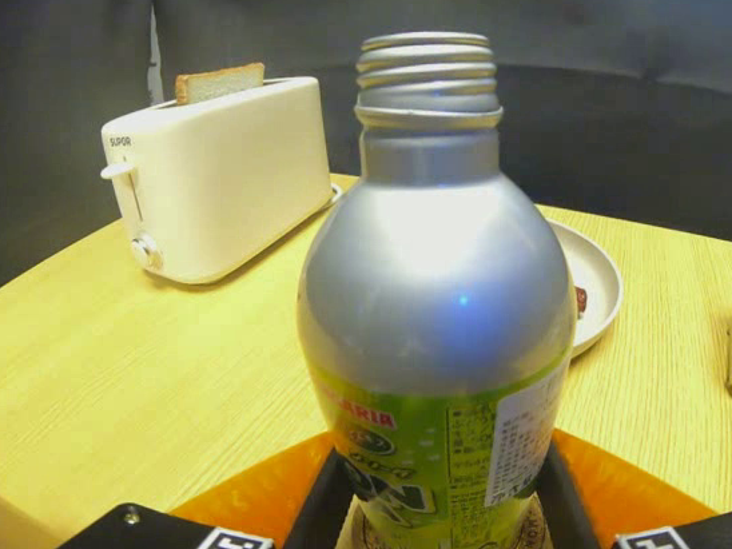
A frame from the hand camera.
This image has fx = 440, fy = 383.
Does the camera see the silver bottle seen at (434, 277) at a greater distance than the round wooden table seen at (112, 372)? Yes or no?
No
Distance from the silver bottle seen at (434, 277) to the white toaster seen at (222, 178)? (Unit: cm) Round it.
Around 31 centimetres
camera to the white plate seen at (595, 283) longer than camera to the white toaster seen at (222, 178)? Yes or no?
No
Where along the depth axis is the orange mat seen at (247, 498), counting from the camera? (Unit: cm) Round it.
Around 10 centimetres
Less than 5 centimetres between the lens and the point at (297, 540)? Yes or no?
No
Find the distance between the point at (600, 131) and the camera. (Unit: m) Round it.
Around 0.44 metres
